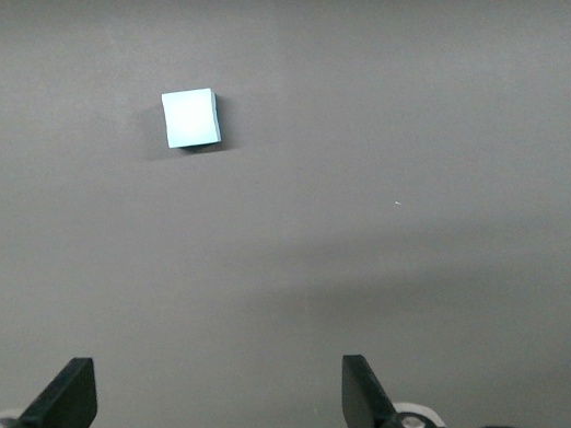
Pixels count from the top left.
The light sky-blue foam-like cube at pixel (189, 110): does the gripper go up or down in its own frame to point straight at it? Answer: up
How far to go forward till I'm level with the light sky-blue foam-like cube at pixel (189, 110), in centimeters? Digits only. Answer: 35.7
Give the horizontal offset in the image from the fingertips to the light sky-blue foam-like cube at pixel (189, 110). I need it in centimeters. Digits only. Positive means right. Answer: -5.9
